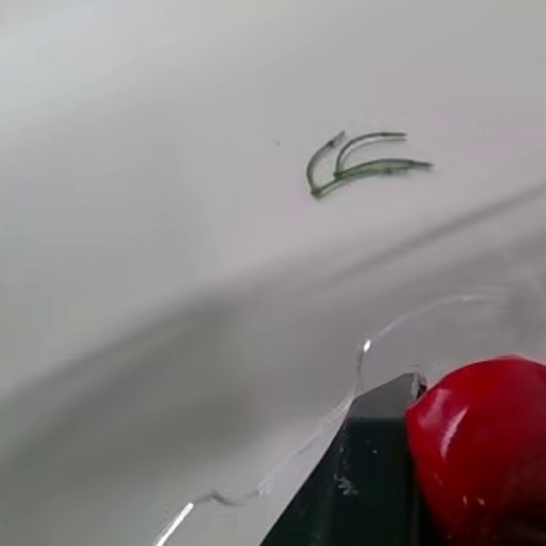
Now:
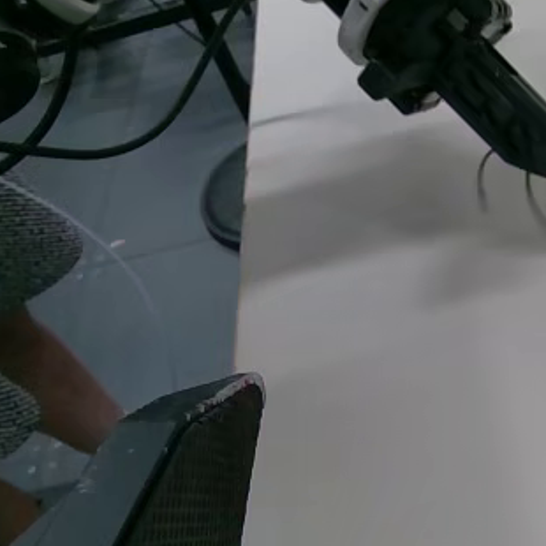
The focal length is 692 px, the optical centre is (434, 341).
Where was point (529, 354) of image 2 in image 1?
[263, 268]
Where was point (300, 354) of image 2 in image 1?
[50, 311]
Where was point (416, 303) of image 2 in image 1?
[159, 245]
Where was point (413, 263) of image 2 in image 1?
[154, 211]
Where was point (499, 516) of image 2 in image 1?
[240, 408]
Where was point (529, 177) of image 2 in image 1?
hidden
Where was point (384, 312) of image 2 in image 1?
[129, 258]
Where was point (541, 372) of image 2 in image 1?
[274, 281]
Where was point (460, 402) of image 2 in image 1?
[202, 320]
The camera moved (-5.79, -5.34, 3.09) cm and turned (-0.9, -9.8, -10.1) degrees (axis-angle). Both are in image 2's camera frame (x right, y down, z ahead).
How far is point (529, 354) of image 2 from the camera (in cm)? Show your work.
In image 1: (263, 268)
Lens distortion: small
Corrected for the turn = (263, 268) rotated by (0.9, 9.8, 10.1) degrees = (400, 241)
Parallax in x = 400 − 529 = -129 px
Pixels from centre = 400 − 434 = -34 px
Depth = (focal length × move right − pixels from centre × move ahead) / parallax = (692 × (-5.79) − (-34) × 3.09) / (-129) = (-4006.68 − (-105.06)) / (-129) = -3901.62 / (-129) = 30.2 cm
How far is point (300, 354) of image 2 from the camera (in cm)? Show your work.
In image 1: (50, 311)
Lens distortion: small
Corrected for the turn = (50, 311) rotated by (0.9, 9.8, 10.1) degrees = (203, 251)
Parallax in y = 251 − 354 = -103 px
Pixels from centre = 251 − 341 = -90 px
Depth = (focal length × move down − pixels from centre × move ahead) / parallax = (692 × (-5.34) − (-90) × 3.09) / (-103) = (-3695.28 − (-278.1)) / (-103) = -3417.18 / (-103) = 33.2 cm
